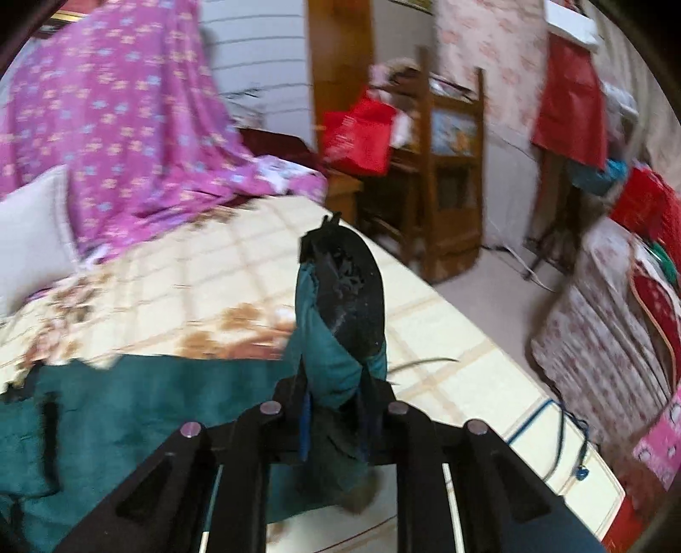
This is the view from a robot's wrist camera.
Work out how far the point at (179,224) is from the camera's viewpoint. 66.5 centimeters
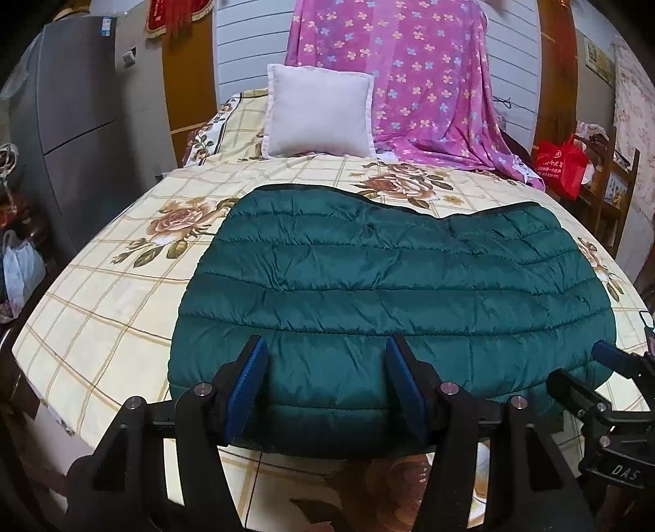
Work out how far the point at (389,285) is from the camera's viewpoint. 17.4 centimeters
